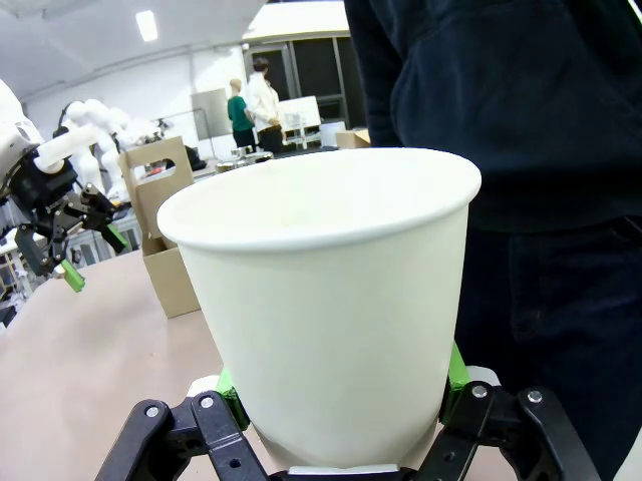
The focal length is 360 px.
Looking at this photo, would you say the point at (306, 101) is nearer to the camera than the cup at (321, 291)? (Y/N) N
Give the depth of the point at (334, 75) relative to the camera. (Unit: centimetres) 587.4 cm
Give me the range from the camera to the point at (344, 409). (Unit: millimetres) 83 mm
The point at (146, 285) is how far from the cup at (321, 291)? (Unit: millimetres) 586 mm
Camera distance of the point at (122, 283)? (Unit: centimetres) 59.8 cm
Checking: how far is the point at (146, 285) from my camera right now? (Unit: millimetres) 570 mm
